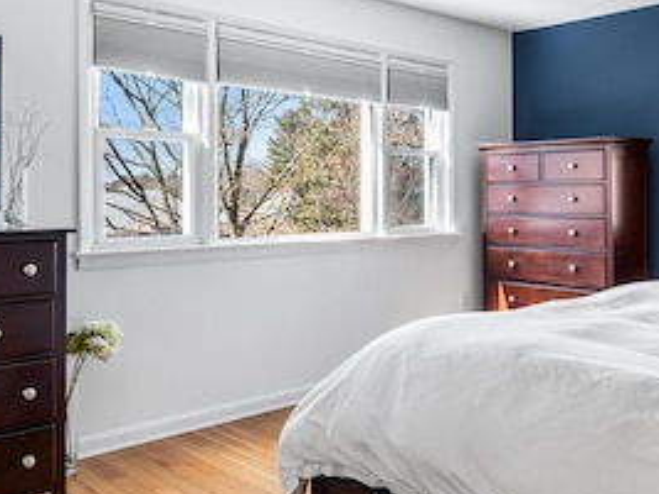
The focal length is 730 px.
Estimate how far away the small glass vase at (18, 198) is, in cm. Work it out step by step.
Endpoints: (21, 168), (19, 227)
Real size ~ 24.8 cm
Size in the image = sqrt((21 - 19)**2 + (227 - 168)**2) = 59 px
Depth = focal length * real size / size in the image = 730 * 24.8 / 59 = 306.8 cm
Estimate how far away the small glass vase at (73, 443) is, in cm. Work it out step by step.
Endpoints: (71, 410), (72, 476)
Real size ~ 28.8 cm
Size in the image = sqrt((72 - 71)**2 + (476 - 410)**2) = 66 px
Depth = focal length * real size / size in the image = 730 * 28.8 / 66 = 318.5 cm
